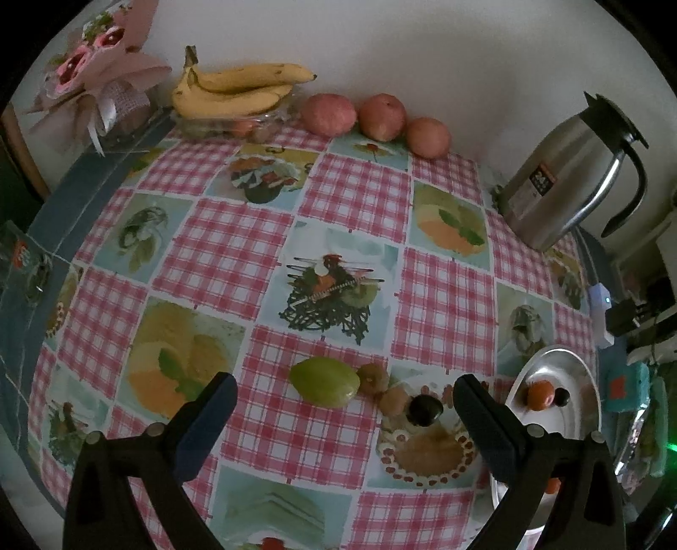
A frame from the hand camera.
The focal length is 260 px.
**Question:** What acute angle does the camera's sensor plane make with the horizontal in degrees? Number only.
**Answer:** 28

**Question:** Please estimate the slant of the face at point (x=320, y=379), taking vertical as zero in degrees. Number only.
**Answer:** 79

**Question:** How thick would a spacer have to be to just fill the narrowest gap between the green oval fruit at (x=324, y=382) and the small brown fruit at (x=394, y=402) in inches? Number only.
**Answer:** 1.0

